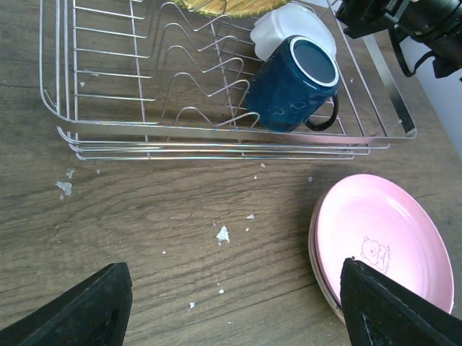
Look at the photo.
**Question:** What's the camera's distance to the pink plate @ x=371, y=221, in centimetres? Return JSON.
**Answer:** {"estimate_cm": 37.2}

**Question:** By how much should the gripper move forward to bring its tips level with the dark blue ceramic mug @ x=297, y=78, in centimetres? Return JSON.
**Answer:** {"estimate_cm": 24.3}

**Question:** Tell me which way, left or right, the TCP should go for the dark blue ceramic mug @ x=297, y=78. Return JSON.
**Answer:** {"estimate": "right"}

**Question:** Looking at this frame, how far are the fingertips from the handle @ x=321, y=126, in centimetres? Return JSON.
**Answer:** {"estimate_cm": 32.9}

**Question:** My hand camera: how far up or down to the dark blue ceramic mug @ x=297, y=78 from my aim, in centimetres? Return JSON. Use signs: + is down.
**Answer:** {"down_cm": -3.9}

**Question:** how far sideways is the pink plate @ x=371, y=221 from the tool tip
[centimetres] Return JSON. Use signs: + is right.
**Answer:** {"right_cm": 18.1}

